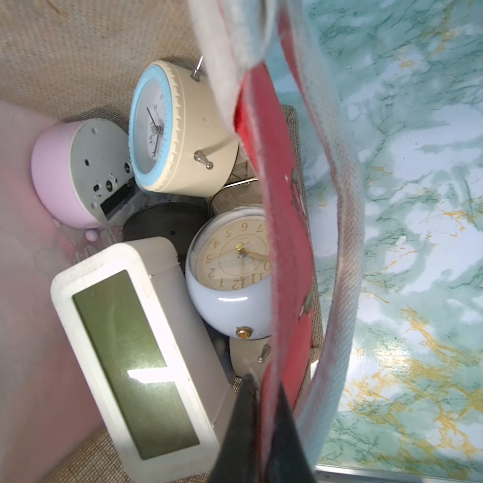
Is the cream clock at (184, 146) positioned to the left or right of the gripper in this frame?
left
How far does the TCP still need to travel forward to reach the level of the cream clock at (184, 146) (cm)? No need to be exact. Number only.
12
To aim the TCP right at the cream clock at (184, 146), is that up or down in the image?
up
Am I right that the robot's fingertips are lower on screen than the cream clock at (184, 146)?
yes
